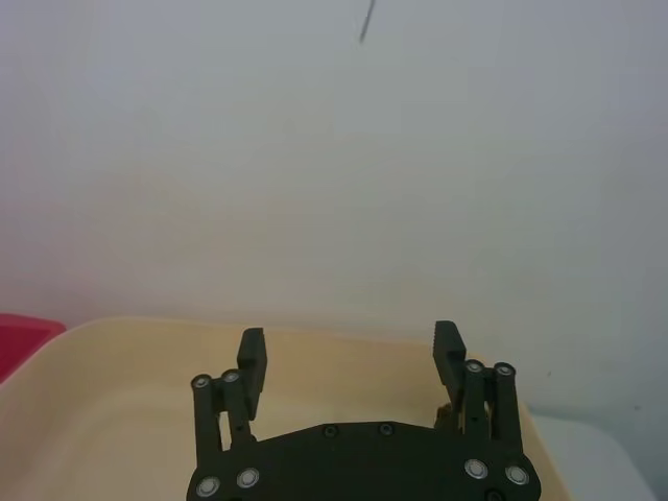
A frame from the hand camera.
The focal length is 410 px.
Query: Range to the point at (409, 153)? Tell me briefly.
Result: In camera coordinates, the point at (409, 153) has a depth of 337 mm.
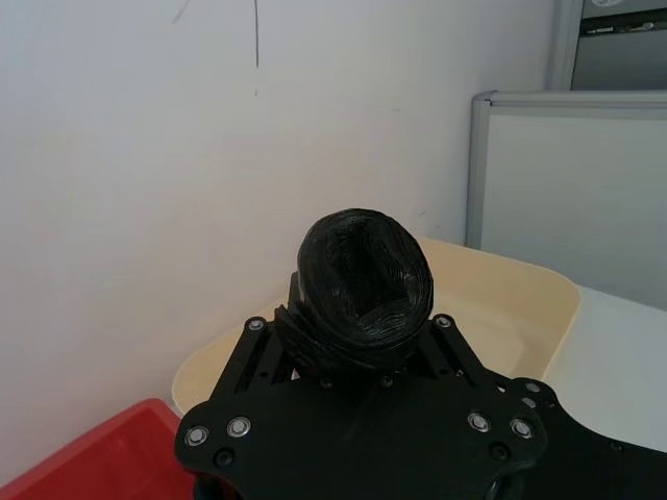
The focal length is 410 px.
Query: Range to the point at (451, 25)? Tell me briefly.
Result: In camera coordinates, the point at (451, 25) has a depth of 680 mm.
